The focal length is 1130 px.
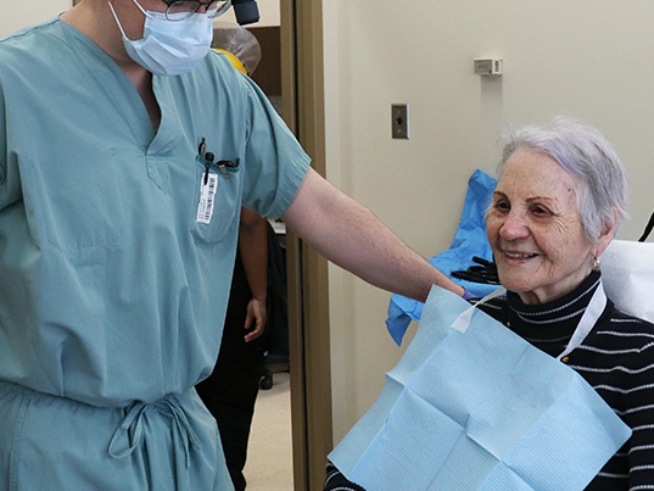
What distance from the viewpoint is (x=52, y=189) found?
5.07ft

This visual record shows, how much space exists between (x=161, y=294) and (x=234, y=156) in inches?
11.2

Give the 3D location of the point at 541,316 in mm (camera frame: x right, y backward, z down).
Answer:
(315, -1652, 104)

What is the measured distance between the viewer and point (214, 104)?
175cm

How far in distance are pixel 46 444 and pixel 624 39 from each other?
2.16 meters

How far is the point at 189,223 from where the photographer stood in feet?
5.44

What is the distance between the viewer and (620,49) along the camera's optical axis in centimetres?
314

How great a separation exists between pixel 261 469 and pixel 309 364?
0.74 m

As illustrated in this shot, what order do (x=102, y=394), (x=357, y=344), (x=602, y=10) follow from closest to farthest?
1. (x=102, y=394)
2. (x=602, y=10)
3. (x=357, y=344)

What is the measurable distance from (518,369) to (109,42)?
758mm

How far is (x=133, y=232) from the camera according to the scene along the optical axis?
1.57m

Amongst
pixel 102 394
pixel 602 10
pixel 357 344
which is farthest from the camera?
pixel 357 344

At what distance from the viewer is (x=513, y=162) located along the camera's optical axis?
5.53 feet

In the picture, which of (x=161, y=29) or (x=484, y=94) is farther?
(x=484, y=94)

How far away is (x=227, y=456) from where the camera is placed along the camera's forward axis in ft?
11.8

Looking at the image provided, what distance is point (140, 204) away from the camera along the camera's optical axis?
1.58 meters

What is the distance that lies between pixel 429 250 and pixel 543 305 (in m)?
1.97

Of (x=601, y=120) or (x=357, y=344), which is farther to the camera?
(x=357, y=344)

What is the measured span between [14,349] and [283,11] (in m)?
2.26

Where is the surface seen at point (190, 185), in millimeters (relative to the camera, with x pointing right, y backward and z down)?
(-201, -1664, -88)

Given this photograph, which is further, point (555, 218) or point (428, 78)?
point (428, 78)

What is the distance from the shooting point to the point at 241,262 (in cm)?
354

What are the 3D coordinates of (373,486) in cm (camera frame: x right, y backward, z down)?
(7, -169, 36)
